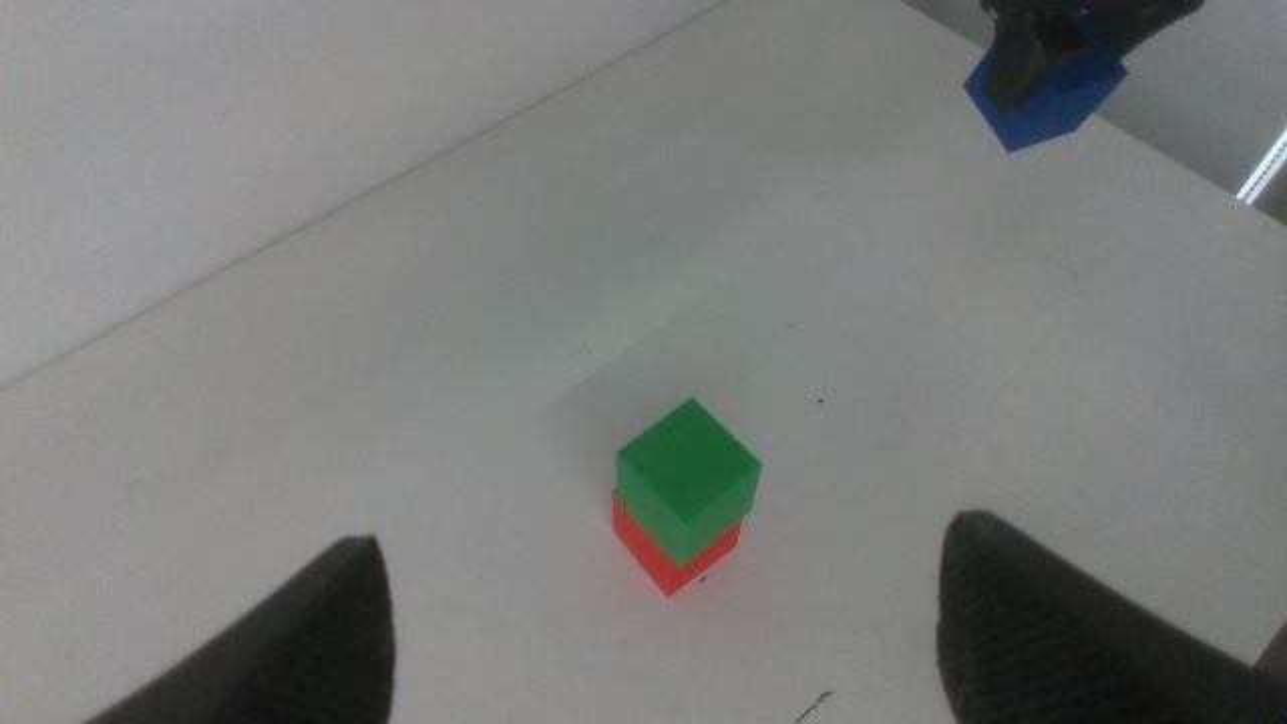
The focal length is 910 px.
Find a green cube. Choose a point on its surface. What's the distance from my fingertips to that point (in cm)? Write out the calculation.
Where the fingertips would meet: pixel (674, 599), depth: about 11.9 cm
Green cube: pixel (686, 465), depth: about 42.9 cm
Forward = object depth - fingertip depth = 42.9 - 11.9 = 31.0 cm
Right of the fingertips: about 1.6 cm
Down from the fingertips: about 1.8 cm
Distance = sqrt(forward^2 + right^2 + down^2) = sqrt(31.0^2 + 1.6^2 + 1.8^2) = 31.1 cm
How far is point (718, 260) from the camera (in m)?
0.657
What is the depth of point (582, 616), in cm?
48.3
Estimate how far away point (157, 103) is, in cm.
52.8
